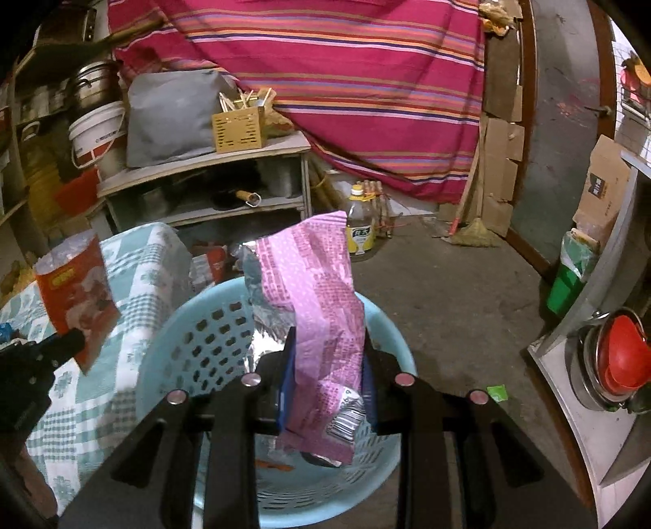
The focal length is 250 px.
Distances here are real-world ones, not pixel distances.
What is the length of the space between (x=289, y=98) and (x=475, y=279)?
44.12 inches

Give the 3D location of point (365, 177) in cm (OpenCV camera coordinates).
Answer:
(19.1, -43.7, 115.5)

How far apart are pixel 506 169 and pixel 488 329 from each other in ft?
3.095

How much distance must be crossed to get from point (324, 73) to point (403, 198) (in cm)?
79.9

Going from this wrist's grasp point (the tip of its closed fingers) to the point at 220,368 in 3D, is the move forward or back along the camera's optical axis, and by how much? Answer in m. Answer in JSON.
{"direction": "forward", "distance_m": 0.153}

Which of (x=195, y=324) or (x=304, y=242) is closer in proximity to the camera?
(x=304, y=242)

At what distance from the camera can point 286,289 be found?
0.109m

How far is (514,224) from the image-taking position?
1148 millimetres

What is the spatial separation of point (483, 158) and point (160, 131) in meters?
1.555

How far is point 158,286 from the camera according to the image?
0.310 meters

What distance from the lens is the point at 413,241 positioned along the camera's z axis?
4.119 ft

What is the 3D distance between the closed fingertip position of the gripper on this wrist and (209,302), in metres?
0.178

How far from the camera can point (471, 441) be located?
0.161 feet

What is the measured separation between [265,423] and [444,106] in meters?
1.345

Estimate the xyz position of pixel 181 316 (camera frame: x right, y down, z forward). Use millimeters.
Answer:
(-151, 51, 225)

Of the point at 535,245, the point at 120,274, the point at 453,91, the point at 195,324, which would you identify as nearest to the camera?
the point at 195,324

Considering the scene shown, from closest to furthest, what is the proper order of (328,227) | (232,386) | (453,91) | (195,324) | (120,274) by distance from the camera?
(232,386), (328,227), (195,324), (120,274), (453,91)

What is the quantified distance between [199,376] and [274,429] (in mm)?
242

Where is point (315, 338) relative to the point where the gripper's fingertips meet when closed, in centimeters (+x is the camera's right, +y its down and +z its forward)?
(-0.6, -0.6, -2.4)

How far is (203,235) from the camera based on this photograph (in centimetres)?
96.1

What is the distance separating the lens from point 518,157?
0.983 metres

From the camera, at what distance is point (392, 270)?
3.522 feet

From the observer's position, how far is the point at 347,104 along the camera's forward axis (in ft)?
2.910

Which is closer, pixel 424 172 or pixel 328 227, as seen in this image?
pixel 328 227

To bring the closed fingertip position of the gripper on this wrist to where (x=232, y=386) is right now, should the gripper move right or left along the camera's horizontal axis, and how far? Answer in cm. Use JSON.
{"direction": "left", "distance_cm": 3.2}

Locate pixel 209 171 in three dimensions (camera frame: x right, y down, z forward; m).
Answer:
(-0.497, -0.406, 0.926)
